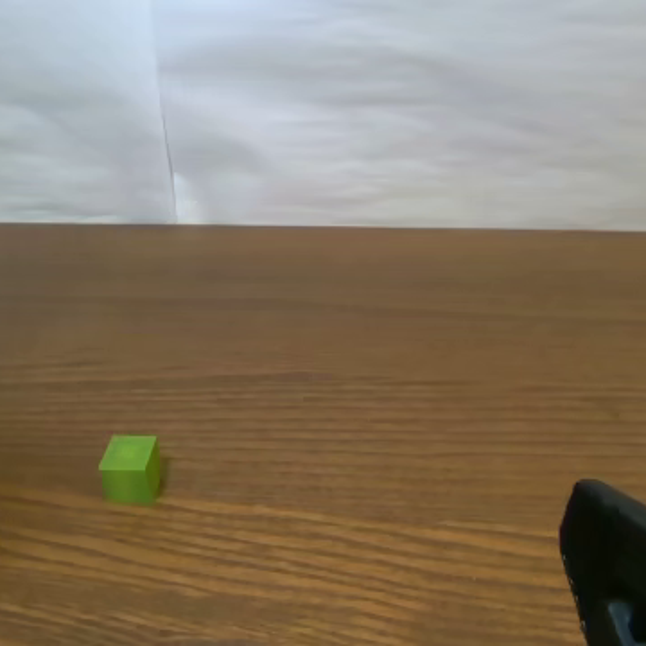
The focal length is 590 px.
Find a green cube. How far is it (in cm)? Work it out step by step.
Location: (128, 467)
Opposite edges: (130, 436), (130, 503)
Size in pixels = 503 - 436 = 67 px
Physical size ≈ 3.7 cm
Depth = focal length * physical size / size in pixels = 590 * 3.7 / 67 = 32.6 cm
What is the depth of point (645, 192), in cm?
57.6
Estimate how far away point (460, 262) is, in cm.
56.0
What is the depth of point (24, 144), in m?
0.653
